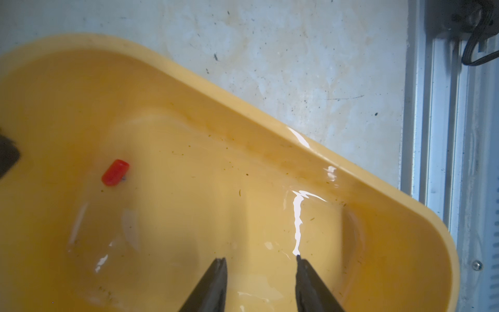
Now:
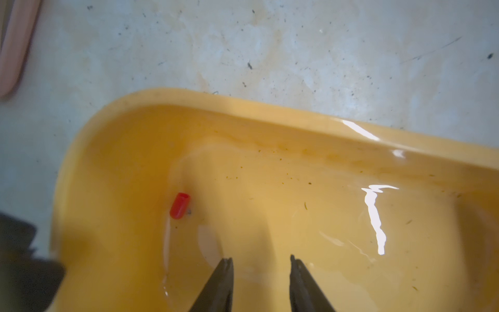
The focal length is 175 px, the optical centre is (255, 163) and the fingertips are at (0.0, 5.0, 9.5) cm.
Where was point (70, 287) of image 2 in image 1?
out of view
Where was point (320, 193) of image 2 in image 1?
[253, 185]
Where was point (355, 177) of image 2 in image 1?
[282, 177]
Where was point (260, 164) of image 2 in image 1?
[207, 147]
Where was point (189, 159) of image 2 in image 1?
[137, 124]
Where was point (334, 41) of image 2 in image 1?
[287, 65]
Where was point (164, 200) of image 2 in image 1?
[95, 156]
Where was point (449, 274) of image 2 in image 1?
[331, 261]
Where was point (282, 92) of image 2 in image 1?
[239, 90]
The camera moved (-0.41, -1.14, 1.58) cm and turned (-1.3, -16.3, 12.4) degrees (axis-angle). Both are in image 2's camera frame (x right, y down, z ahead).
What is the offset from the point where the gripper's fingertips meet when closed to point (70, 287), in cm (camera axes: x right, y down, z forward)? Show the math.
Same point in image 1: out of view, so can't triangulate
Depth by eye: about 7.6 cm
Right of the camera: about -8.1 cm
Down from the camera: about 5.0 cm
From the fingertips = (right, down, depth) - fingertips = (-8.1, 5.0, 7.6) - (0.0, 5.0, 9.5) = (-8.1, 0.0, -1.9) cm
Between the fingers? no
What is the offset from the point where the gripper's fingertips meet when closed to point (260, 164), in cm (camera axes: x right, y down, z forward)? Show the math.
Same point in image 1: (207, 147)
Lens distortion: small, but non-square pixels can throw off triangulation
Depth by eye: about 12.0 cm
Right of the camera = (x - centre x) * depth / focal length = (260 - 255) * 12.0 / 175 = 0.3 cm
Down from the camera = (y - centre y) * depth / focal length = (164 - 163) * 12.0 / 175 = 0.1 cm
From the fingertips = (right, down, depth) - fingertips = (0.3, 0.1, 12.0) - (0.0, 5.0, 9.5) = (0.3, -4.9, 2.5) cm
Between the fingers? no
